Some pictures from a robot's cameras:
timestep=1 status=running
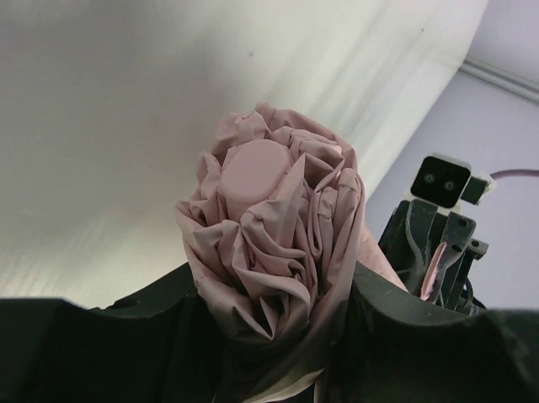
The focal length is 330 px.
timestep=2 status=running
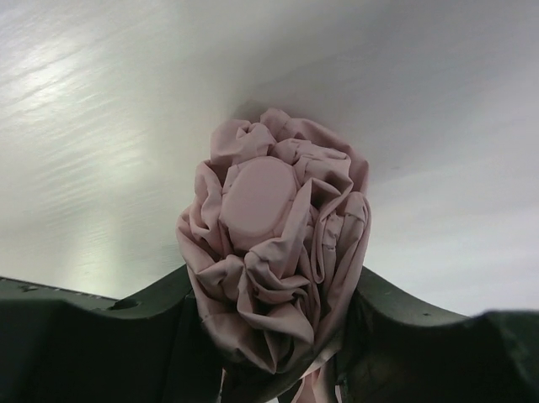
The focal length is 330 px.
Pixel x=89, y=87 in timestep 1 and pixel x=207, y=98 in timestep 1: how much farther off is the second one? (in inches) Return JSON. {"result_in": 1.8}
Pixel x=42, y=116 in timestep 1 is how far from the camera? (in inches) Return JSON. {"result_in": 3.7}
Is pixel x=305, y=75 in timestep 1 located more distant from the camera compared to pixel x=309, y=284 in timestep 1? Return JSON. {"result": true}
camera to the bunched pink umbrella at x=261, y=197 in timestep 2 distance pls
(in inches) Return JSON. {"result_in": 3.6}
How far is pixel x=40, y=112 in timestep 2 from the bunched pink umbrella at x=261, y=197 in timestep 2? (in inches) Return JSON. {"result_in": 3.4}
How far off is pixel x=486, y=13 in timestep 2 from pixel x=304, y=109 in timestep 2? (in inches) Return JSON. {"result_in": 2.3}
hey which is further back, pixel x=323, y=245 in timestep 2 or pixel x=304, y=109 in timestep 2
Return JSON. {"result": "pixel x=304, y=109 in timestep 2"}
